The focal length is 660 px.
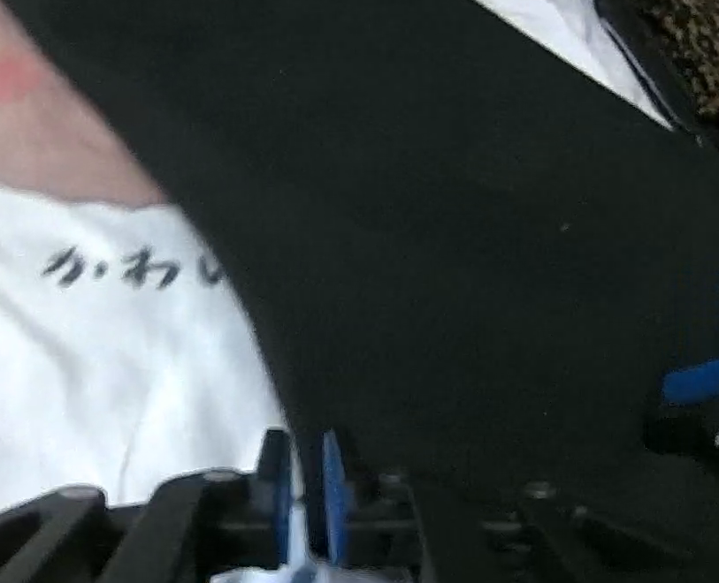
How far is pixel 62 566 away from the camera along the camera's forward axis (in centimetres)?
7.1

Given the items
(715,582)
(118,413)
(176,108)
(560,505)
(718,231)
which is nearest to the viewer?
(715,582)

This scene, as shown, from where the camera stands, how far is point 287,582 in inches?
7.13

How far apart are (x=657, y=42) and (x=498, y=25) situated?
183 millimetres

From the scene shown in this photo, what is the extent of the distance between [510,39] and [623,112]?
0.086 meters

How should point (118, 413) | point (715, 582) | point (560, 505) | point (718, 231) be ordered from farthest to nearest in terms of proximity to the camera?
point (718, 231), point (118, 413), point (560, 505), point (715, 582)

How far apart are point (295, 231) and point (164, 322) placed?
0.063m

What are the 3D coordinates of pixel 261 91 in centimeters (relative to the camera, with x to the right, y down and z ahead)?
(-4.5, -9.4, 29.3)

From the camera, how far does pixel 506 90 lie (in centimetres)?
35.3

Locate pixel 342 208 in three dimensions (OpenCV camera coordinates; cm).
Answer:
(-0.7, -3.4, 27.1)

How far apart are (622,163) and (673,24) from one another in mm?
197

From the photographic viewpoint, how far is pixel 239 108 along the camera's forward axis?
283mm

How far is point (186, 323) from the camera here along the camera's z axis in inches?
8.82

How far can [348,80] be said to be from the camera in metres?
0.315

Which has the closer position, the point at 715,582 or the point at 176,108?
the point at 715,582

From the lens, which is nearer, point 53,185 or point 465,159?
point 53,185

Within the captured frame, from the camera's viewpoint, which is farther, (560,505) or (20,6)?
(20,6)

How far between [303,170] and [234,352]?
0.300 feet

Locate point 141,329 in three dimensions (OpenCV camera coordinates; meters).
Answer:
(-0.075, 0.013, 0.217)

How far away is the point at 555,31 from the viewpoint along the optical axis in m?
0.441

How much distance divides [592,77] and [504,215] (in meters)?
0.193

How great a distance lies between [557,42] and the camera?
433 mm

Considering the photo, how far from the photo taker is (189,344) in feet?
0.721
